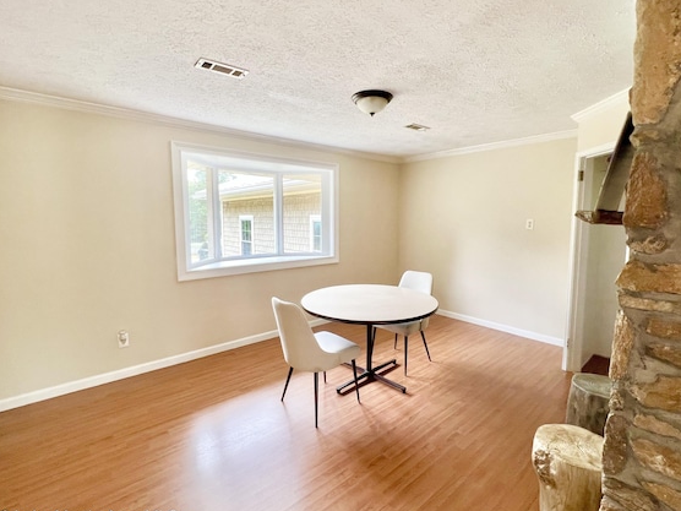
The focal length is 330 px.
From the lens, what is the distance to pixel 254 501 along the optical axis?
1.66m

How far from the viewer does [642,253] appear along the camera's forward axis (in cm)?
84

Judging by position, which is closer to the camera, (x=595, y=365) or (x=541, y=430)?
(x=541, y=430)

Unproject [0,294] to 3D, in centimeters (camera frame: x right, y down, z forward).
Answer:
(-237, 27, 239)

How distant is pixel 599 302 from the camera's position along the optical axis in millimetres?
3193

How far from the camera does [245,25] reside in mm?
1470

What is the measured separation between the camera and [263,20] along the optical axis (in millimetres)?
1430

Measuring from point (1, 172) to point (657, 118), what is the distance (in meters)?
3.48

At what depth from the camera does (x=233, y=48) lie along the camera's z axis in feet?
5.51

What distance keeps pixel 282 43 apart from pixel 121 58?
92 cm

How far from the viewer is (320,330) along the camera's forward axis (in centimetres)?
413

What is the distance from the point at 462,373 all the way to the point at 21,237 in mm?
3628

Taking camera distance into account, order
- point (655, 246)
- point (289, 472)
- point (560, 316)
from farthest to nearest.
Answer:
point (560, 316), point (289, 472), point (655, 246)

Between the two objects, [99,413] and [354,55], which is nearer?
[354,55]

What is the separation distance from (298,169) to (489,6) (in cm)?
301

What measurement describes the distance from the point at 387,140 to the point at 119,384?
347 cm

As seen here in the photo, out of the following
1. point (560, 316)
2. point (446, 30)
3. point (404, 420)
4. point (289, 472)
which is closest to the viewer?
point (446, 30)

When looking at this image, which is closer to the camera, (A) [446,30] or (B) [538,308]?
(A) [446,30]

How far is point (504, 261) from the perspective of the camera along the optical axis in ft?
12.8

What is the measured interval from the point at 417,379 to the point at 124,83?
3091 mm

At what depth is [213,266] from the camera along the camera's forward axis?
11.5ft

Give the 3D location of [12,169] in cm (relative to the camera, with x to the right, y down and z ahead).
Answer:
(-228, -60, 236)

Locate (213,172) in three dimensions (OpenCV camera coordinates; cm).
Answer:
(-133, -88, 350)
